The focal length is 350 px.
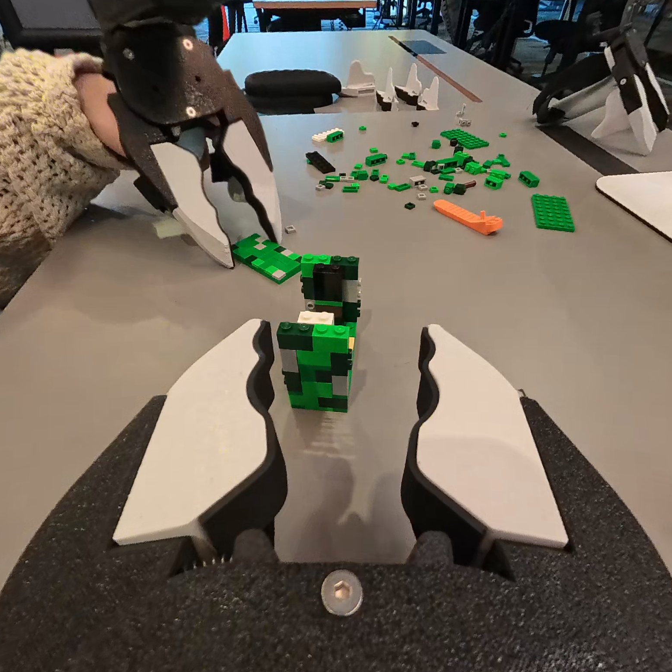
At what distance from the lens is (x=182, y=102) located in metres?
0.25

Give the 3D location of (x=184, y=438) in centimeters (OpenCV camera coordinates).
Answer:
(-3.4, 2.3, 7.8)

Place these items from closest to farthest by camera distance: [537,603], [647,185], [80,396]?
[537,603]
[80,396]
[647,185]

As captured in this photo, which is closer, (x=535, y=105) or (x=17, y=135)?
(x=17, y=135)

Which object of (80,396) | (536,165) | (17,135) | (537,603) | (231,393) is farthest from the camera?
(536,165)

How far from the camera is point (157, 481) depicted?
0.07 metres

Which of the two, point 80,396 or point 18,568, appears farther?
point 80,396

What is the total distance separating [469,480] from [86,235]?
38.4cm

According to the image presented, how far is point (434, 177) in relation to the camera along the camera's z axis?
407 millimetres

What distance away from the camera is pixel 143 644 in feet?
0.14

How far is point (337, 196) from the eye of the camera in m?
0.38

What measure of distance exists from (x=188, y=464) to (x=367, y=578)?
4.3cm

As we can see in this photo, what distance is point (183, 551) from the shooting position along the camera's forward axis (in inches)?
2.27

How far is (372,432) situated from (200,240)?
19.3cm

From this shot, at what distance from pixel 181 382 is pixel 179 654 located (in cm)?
6.3

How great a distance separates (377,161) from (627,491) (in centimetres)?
40.6

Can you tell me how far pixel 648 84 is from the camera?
465 mm

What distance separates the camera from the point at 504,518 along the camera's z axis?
6.1cm

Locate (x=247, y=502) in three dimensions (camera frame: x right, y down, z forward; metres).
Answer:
(-0.017, 0.032, 0.066)

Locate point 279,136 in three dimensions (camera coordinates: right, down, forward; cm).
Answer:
(-7.9, -27.9, 50.9)

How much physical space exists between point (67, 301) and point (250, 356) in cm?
23.8

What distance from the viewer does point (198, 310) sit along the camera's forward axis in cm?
25.6
